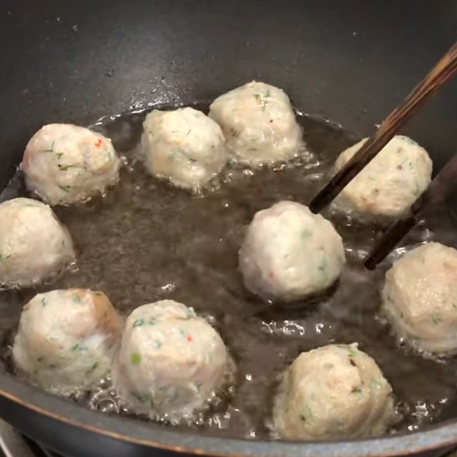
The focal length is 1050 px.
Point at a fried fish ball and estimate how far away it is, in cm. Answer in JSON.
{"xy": [333, 396], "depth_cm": 36.1}
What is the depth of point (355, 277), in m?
0.43
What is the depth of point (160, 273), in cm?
43.4
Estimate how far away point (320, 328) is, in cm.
41.7
